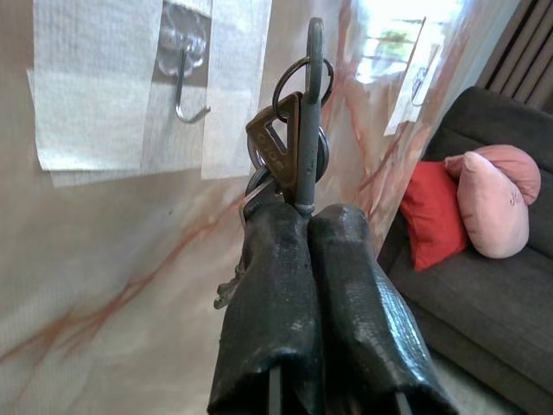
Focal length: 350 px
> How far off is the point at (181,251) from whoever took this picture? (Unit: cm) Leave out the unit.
17.1
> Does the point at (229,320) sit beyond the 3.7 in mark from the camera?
No.
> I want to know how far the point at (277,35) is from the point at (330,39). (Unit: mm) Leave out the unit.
50
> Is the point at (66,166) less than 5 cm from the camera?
No.
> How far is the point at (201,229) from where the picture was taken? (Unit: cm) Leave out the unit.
17.6
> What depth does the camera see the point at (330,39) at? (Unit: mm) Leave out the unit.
194
